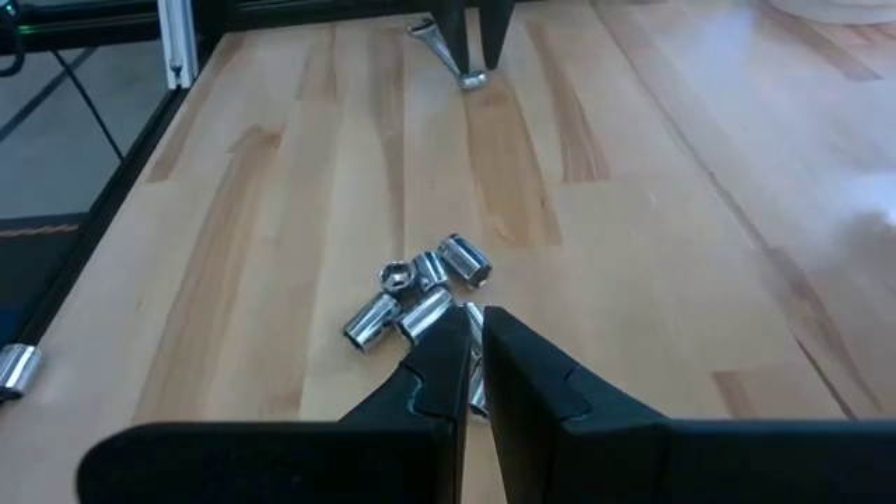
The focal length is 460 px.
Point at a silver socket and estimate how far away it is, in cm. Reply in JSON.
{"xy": [366, 328], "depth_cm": 20.8}
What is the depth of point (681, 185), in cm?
27.0
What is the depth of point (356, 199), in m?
0.282
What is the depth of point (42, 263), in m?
0.259
